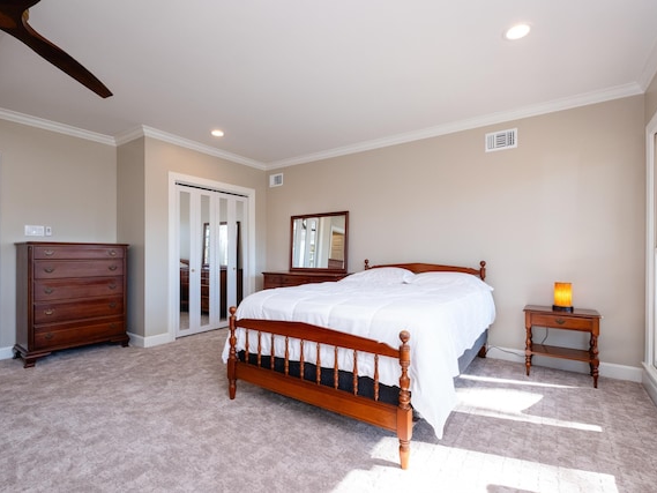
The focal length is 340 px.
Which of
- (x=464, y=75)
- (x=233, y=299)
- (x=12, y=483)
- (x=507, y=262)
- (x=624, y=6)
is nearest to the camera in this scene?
(x=12, y=483)

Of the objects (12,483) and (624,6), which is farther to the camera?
(624,6)

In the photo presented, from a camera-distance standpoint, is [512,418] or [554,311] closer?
[512,418]

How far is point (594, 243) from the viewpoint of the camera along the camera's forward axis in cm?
312

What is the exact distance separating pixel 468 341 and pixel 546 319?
3.40ft

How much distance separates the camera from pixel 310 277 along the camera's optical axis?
15.0 ft

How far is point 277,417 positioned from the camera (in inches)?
90.7

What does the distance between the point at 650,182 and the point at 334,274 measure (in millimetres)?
3325

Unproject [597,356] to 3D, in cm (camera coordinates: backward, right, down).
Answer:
(-286, 229, 93)

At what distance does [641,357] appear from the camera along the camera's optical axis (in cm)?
293

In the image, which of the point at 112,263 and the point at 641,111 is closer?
the point at 641,111

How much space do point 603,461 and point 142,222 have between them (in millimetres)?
4602

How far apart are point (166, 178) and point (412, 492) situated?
163 inches

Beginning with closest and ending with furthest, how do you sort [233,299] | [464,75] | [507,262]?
[464,75]
[507,262]
[233,299]

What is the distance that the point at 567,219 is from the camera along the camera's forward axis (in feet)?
10.6

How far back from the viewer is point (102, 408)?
2444 mm

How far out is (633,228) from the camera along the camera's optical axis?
9.75 feet

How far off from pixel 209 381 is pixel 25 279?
2.23 m

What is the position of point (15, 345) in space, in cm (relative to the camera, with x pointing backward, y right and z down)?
(-359, -335, 106)

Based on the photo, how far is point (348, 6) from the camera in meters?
2.03

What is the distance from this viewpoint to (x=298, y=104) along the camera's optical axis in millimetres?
3384

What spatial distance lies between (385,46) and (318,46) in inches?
19.0

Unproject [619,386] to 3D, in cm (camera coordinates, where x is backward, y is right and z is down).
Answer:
(-283, 245, 118)
